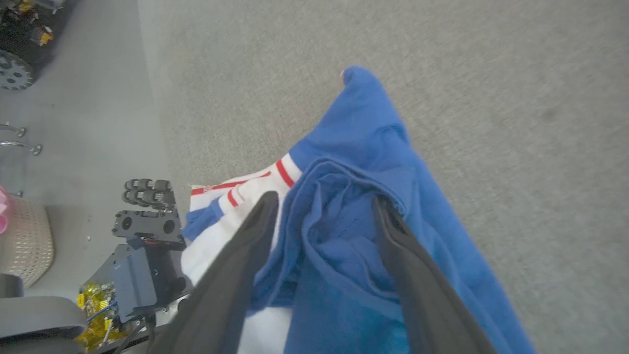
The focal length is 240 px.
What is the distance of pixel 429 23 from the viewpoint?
0.169 m

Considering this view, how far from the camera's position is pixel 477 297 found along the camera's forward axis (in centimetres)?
11.1

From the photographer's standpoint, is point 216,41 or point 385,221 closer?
point 385,221

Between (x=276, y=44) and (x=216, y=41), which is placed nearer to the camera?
(x=276, y=44)

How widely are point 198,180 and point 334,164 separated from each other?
0.456 ft

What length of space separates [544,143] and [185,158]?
0.253m

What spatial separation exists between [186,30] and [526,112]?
307 mm

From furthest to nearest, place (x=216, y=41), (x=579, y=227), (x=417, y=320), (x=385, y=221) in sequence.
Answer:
1. (x=216, y=41)
2. (x=579, y=227)
3. (x=385, y=221)
4. (x=417, y=320)

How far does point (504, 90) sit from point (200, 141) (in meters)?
0.224

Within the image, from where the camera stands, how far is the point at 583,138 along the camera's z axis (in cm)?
12.5

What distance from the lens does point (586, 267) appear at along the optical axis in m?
0.109

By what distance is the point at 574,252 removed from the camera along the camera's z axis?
11.2cm

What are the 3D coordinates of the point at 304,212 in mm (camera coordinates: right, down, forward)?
(-5, 18, 118)

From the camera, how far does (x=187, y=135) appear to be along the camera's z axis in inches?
8.62

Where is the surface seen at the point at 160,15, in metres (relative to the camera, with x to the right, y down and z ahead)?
(-0.180, -0.187, 0.276)

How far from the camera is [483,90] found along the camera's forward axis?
0.146 meters

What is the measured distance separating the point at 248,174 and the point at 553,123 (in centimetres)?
19.1

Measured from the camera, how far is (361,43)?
17.8 cm

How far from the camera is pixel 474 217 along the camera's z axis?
128 millimetres

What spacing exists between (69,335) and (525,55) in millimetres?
428

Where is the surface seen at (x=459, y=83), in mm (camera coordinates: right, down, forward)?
(90, -58, 150)

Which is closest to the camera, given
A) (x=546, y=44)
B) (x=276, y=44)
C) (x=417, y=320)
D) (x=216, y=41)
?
(x=417, y=320)
